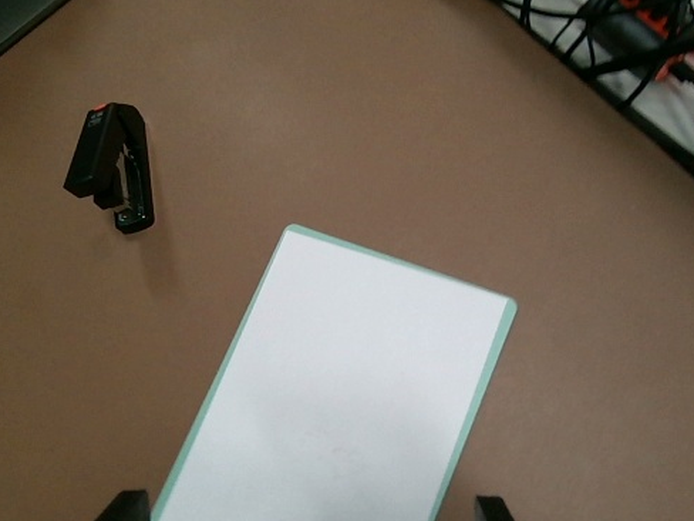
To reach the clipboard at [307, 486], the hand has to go left.
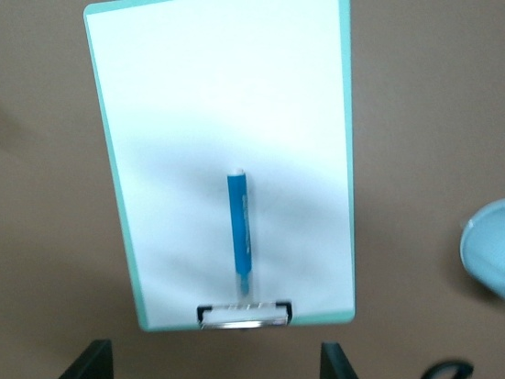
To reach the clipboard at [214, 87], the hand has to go left.
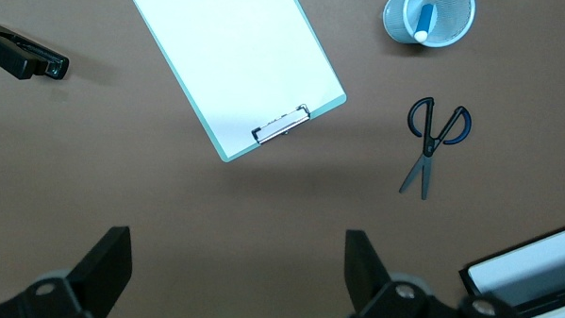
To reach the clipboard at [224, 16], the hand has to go left.
